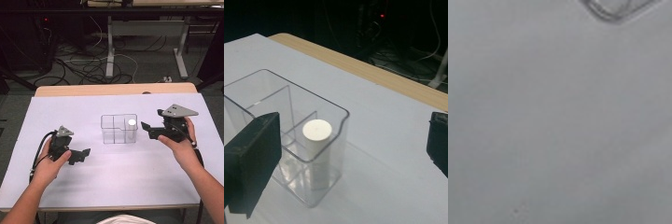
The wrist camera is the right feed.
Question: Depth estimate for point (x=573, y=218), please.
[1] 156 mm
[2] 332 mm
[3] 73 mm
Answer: [1]

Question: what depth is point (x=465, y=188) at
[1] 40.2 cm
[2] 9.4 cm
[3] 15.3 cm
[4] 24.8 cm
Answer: [3]

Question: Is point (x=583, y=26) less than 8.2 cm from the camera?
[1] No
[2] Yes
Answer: [1]

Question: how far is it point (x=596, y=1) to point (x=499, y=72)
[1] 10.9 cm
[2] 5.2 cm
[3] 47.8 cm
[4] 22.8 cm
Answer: [2]

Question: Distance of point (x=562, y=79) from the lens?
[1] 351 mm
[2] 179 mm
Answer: [2]

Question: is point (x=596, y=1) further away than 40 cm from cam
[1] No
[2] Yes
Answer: [1]

